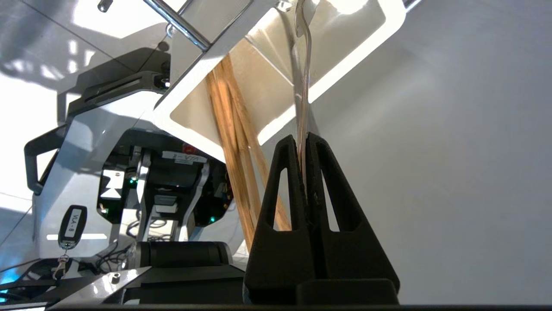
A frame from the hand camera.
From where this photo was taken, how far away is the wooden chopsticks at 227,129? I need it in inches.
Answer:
8.2 in
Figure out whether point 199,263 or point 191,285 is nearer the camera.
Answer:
point 191,285
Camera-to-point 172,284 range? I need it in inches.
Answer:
16.1 in
